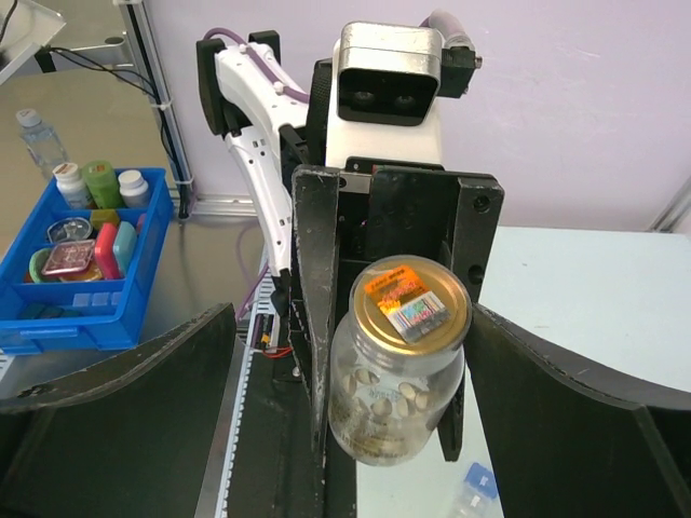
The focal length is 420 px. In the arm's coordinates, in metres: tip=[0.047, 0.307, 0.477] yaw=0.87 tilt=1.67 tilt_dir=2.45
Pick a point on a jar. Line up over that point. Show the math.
Jar: at (396, 348)
Spot straight below the gripper: (346, 309)
Error right in the image ≈ 0.015 m
Error up in the image ≈ -0.020 m
Image right, in the arm's axes = (cos(yaw), sin(yaw)) = (cos(0.87), sin(0.87)) = (0.645, 0.764)
Image up, in the arm's axes = (-sin(yaw), cos(yaw)) = (-0.764, 0.645)
Move = error right * image right + error up * image up = 0.015 * (0.645, 0.764) + (-0.020) * (-0.764, 0.645) = (0.025, -0.001) m
New position = tip + move = (0.047, 0.307) + (0.025, -0.001) = (0.072, 0.306) m
Distance to move = sqrt(0.025^2 + (-0.001)^2) = 0.025 m
Lined up before the move (within 0.02 m)? 0.025 >= 0.02, so no
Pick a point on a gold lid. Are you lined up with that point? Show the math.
Gold lid: at (443, 283)
Spot straight below the gripper: (346, 309)
Error right in the image ≈ 0.033 m
Error up in the image ≈ 0.004 m
Image right, in the arm's axes = (cos(yaw), sin(yaw)) = (cos(0.87), sin(0.87)) = (0.645, 0.764)
Image up, in the arm's axes = (-sin(yaw), cos(yaw)) = (-0.764, 0.645)
Move = error right * image right + error up * image up = 0.033 * (0.645, 0.764) + 0.004 * (-0.764, 0.645) = (0.018, 0.028) m
New position = tip + move = (0.047, 0.307) + (0.018, 0.028) = (0.065, 0.335) m
Distance to move = sqrt(0.018^2 + 0.028^2) = 0.033 m
Lined up (within 0.02 m)? 0.033 >= 0.02, so no
